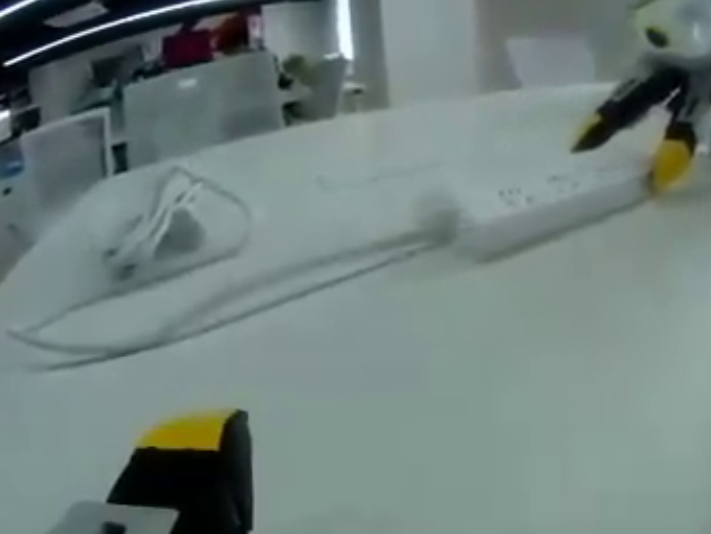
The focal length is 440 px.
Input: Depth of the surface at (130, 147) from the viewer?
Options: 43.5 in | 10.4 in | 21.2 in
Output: 43.5 in
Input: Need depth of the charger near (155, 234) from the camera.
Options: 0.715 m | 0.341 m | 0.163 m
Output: 0.341 m
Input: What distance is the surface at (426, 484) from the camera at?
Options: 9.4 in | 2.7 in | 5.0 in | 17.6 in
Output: 5.0 in
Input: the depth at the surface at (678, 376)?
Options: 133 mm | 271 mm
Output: 133 mm
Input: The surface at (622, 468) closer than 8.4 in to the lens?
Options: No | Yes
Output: Yes
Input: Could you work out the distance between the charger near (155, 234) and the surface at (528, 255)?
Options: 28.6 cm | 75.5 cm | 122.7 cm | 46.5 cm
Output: 28.6 cm
